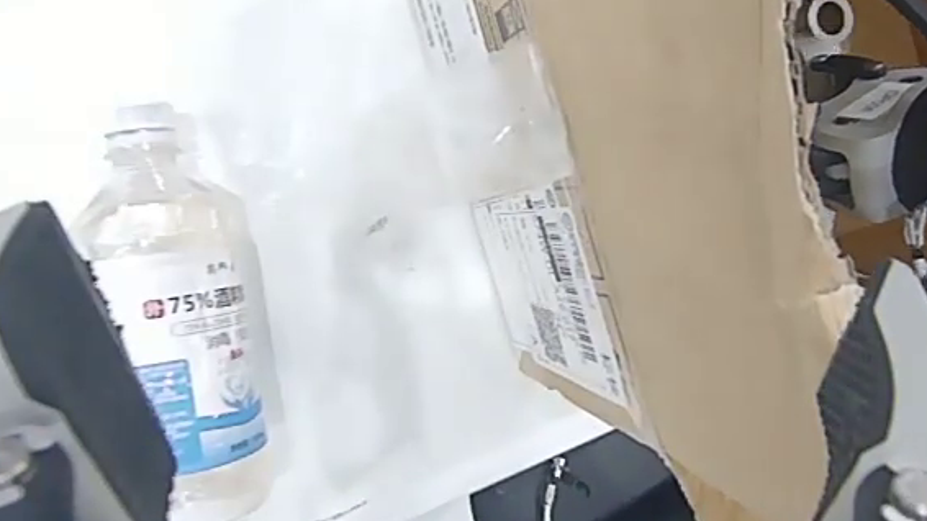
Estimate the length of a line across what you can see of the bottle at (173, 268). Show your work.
True size ≈ 18.3 cm
Edges: (122, 108), (252, 509)
Size in the image = √((252 − 122)² + (509 − 108)²) = 422 px
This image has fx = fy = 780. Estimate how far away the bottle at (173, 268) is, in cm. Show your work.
Depth = focal length × true size ÷ size in the image = 780 × 18.3 ÷ 422 = 33.8 cm
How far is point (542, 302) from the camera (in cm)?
31.3
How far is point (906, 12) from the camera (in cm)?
25.7
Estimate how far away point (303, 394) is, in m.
0.386
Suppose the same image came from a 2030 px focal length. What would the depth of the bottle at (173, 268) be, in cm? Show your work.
Depth = focal length × true size ÷ size in the image = 2030 × 18.3 ÷ 422 = 88.0 cm
